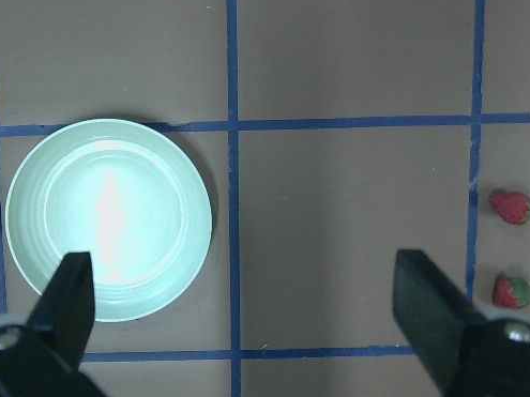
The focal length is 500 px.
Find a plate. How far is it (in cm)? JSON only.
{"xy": [106, 187], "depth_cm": 49.6}
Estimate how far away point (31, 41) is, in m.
0.488
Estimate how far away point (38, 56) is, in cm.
49.0
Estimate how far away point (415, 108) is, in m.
0.492
